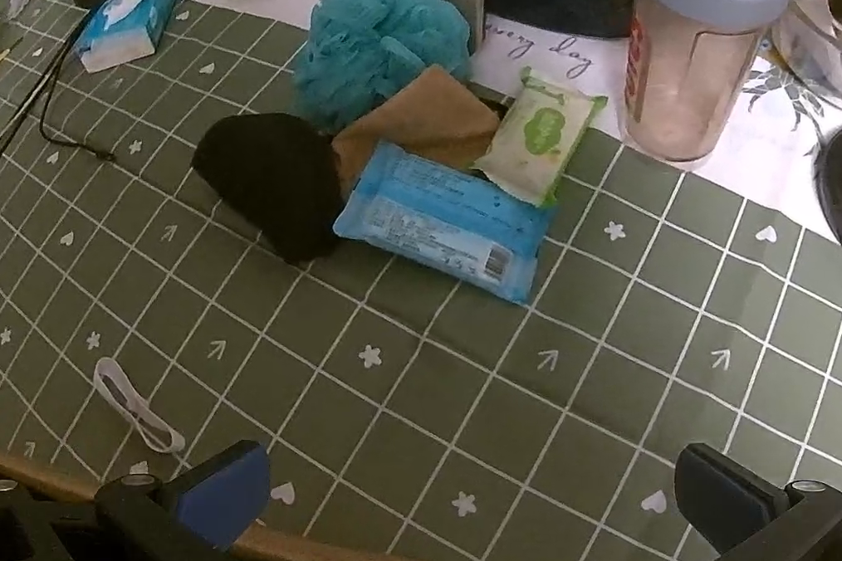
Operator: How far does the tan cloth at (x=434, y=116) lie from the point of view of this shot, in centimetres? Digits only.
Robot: 38.0
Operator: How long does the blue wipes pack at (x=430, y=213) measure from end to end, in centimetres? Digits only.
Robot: 11.9
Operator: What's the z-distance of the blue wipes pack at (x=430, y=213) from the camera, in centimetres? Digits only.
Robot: 37.5
